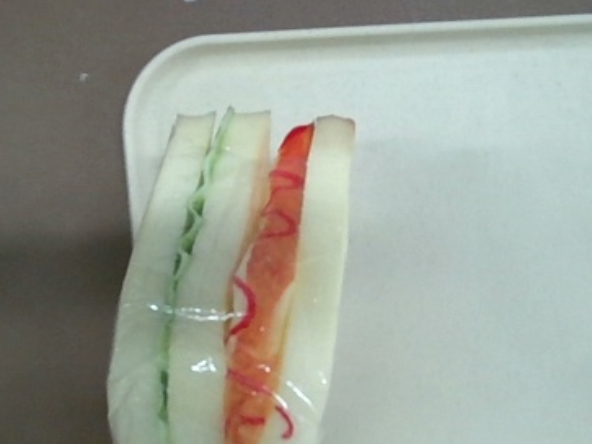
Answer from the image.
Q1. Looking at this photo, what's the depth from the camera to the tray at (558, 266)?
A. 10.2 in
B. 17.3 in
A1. A. 10.2 in

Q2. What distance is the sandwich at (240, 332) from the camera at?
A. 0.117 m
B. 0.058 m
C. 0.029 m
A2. A. 0.117 m

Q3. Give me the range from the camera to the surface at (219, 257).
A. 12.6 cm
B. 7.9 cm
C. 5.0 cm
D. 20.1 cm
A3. A. 12.6 cm

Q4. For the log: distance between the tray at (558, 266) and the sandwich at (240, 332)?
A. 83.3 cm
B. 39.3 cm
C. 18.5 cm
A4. C. 18.5 cm

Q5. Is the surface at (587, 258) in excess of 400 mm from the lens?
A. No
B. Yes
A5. A. No

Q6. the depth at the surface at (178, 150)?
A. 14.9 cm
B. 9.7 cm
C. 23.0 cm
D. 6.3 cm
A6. A. 14.9 cm

